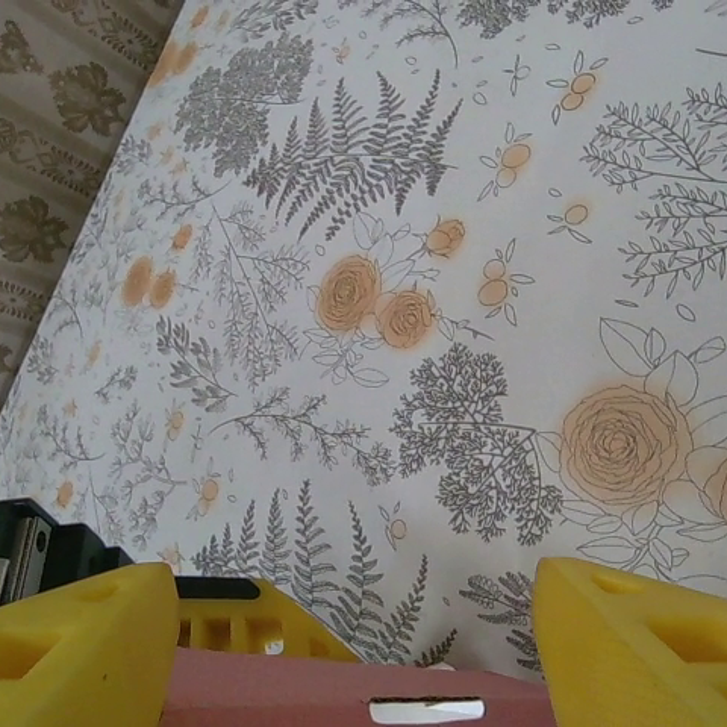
Q1. Which way, and how far, should the hand shift sideways to be centered on the sheet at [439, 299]?
A1. Looks like 40 mm to the right.

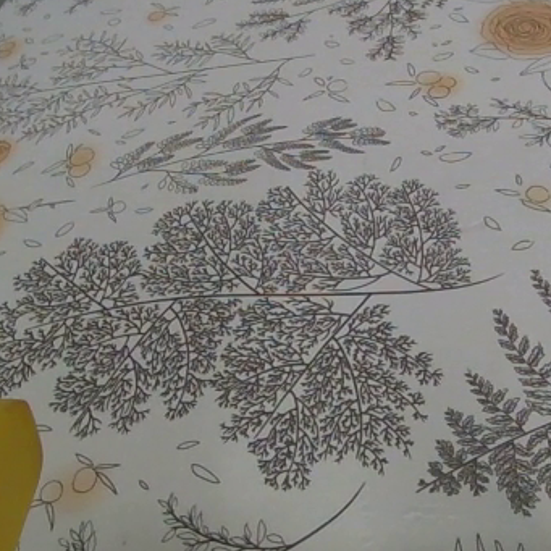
Q2. Which way, and how far, should the hand shift sideways to be centered on the table cover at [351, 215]?
A2. Looks like 3 mm to the right.

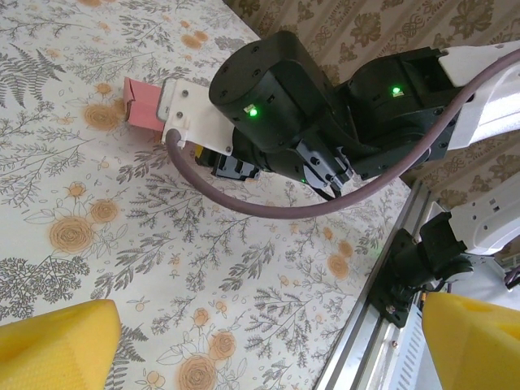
Q3. Which way, and how far, should the hand shift sideways to be centered on the table cover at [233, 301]?
A3. Looks like 37 mm to the left.

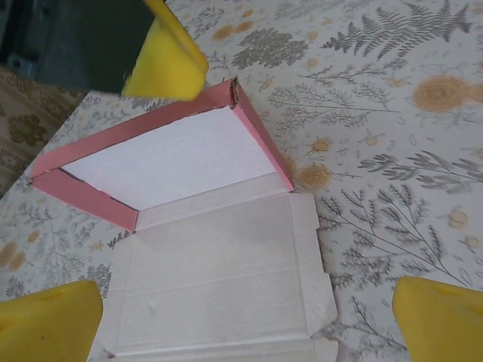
Q4. Which way, and how far, should the hand shift sideways to be centered on the paper box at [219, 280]?
A4. Looks like 23 mm to the left.

